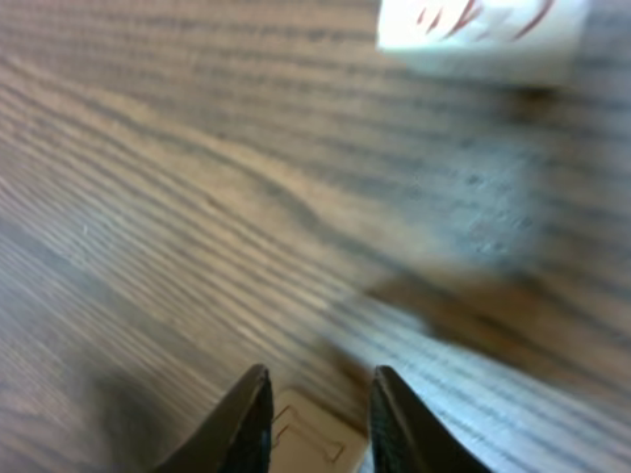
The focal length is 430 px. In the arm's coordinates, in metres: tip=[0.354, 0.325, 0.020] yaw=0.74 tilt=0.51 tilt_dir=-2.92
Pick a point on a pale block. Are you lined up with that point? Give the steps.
Pale block: pixel (316, 440)
Going straight down, the gripper lands at: (361, 342)
Error right in the picture ≈ -0.011 m
Error up in the picture ≈ -0.032 m
Picture right, in the arm's axes = (cos(yaw), sin(yaw)) = (cos(0.74), sin(0.74)) = (0.738, 0.674)
Picture up, in the arm's axes = (-sin(yaw), cos(yaw)) = (-0.674, 0.738)
Move = error right × picture right + error up × picture up = -0.011 × (0.738, 0.674) + (-0.032) × (-0.674, 0.738) = (0.013, -0.031) m
Target = tip + move = (0.354, 0.325) + (0.013, -0.031) = (0.367, 0.294) m
Distance to move = √(0.013² + (-0.031)²) = 0.034 m
Lined up (within 0.02 m)? 0.034 ≥ 0.02, so no
